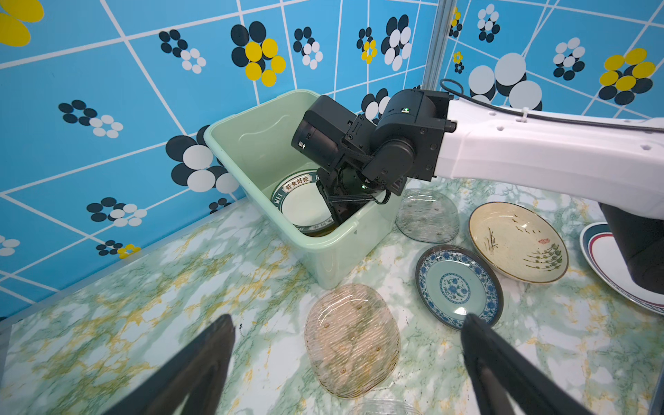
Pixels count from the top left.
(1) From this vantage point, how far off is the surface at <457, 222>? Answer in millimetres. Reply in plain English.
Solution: It's roughly 532 mm from the lens.
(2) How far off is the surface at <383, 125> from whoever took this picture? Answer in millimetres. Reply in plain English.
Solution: Somewhere near 229 mm.
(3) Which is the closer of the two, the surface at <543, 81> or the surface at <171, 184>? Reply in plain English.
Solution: The surface at <171, 184> is in front.
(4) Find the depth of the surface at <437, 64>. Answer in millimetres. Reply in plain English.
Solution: 787 mm.
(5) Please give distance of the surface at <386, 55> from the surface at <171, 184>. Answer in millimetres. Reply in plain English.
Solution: Roughly 633 mm in a straight line.
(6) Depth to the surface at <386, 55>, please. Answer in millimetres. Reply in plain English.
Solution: It's 676 mm away.
